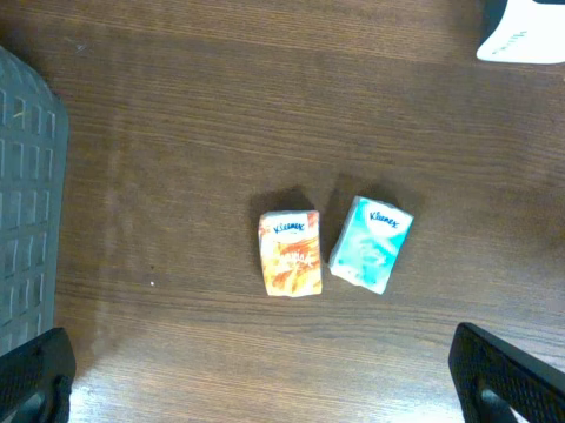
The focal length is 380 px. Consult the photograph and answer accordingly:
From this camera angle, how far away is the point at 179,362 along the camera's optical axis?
0.377m

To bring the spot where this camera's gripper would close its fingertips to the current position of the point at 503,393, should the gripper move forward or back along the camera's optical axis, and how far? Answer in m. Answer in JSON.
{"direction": "back", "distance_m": 0.018}

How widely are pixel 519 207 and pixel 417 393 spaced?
0.677 ft

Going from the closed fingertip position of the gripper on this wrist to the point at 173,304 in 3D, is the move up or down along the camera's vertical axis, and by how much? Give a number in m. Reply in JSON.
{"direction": "down", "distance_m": 0.059}

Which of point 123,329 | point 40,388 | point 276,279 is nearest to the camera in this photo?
point 40,388

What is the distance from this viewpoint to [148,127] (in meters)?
0.366

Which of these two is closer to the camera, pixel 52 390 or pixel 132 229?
pixel 52 390

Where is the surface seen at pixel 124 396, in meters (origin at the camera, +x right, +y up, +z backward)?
(-0.161, -0.188, -0.378)

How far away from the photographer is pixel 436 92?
0.368 metres

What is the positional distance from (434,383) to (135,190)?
1.150 feet

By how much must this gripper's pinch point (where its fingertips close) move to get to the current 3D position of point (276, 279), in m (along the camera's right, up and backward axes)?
(-0.001, -0.028, -0.255)

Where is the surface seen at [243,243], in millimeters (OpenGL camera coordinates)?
(-39, -31, -372)

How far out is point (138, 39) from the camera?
0.361 m

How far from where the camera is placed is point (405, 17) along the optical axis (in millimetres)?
364

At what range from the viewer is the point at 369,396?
0.381 meters

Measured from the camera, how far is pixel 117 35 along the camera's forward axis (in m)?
0.361

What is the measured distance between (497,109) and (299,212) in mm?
213

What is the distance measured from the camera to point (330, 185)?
1.216 feet

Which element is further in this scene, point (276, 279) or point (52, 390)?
point (276, 279)

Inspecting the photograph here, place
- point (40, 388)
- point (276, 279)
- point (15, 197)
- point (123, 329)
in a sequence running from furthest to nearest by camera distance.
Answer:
point (123, 329)
point (276, 279)
point (15, 197)
point (40, 388)

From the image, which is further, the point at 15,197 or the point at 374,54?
the point at 374,54

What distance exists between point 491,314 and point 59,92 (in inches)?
18.69

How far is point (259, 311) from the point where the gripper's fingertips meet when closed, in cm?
28.9

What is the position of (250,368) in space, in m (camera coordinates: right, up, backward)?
(-0.033, -0.156, -0.378)

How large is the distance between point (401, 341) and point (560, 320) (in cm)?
15.5

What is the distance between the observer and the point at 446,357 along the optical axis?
38.0 centimetres
